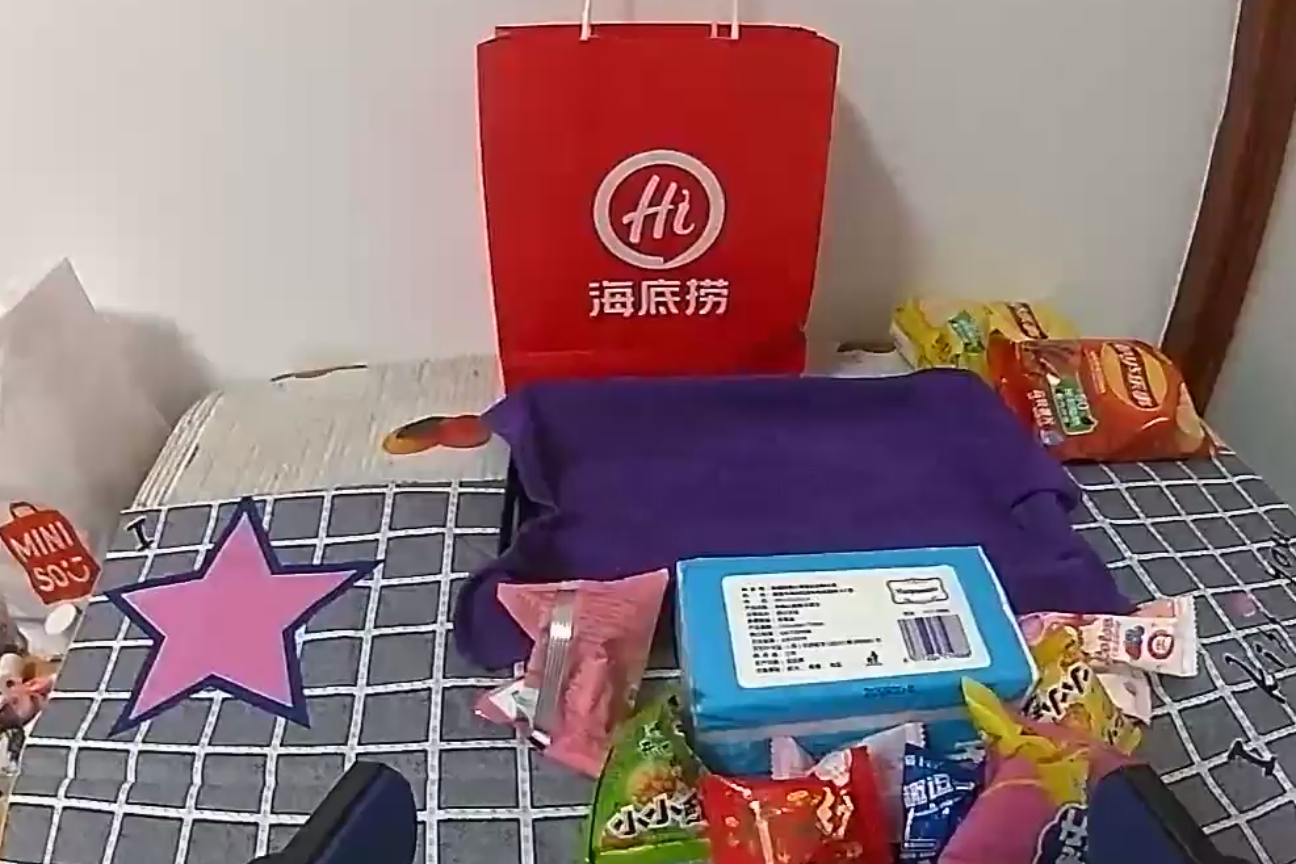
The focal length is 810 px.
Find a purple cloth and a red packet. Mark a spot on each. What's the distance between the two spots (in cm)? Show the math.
Purple cloth: at (633, 472), depth ~ 52.1 cm
Red packet: at (822, 821), depth ~ 30.3 cm
Gap in the image plane ~ 18.7 cm
Depth gap = 52.1 - 30.3 = 21.8 cm
Total distance = sqrt(gap in the image plane**2 + depth gap**2) = sqrt(18.7**2 + 21.8**2) = 28.7 cm
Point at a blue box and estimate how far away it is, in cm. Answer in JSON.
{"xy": [830, 649], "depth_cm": 34.7}
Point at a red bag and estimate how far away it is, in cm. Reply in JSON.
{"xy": [654, 163], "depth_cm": 46.7}
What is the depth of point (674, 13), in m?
0.506
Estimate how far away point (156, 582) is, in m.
0.403
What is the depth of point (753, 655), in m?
0.341
